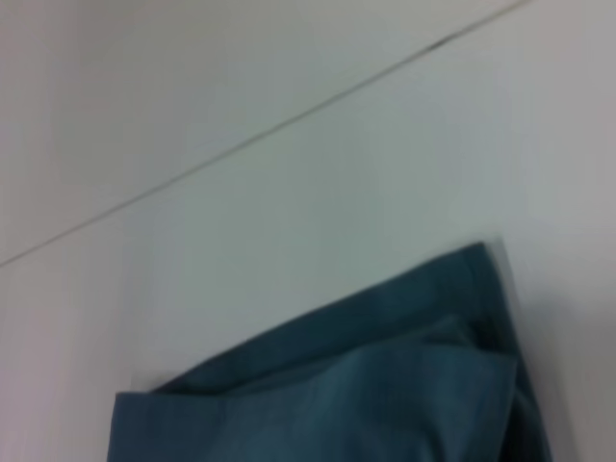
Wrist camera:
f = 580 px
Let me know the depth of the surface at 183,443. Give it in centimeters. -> Around 32.5 cm.
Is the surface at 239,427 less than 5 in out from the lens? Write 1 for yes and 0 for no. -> 0
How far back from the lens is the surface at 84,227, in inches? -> 19.5 in, roughly.
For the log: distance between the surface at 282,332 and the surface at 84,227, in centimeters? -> ~26.2 cm
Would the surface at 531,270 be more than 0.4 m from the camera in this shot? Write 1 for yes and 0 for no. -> 0
